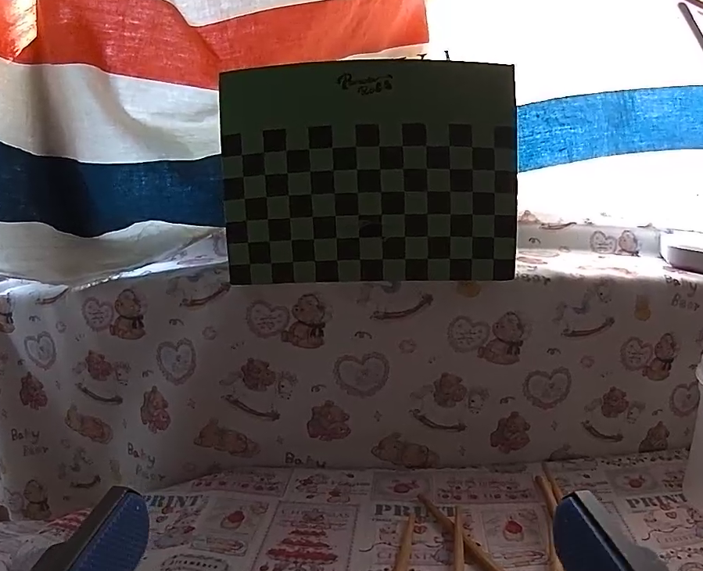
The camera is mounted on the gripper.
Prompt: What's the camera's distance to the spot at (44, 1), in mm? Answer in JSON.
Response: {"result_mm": 264}

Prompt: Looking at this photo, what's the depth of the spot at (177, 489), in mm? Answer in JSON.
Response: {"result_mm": 314}

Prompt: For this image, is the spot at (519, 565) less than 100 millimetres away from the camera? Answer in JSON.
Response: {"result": false}

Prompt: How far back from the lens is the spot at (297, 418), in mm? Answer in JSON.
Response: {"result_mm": 326}

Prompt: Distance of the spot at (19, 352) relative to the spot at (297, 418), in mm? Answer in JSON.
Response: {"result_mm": 248}

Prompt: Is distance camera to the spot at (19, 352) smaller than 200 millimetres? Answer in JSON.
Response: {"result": false}

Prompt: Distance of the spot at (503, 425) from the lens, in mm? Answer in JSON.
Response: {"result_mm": 322}

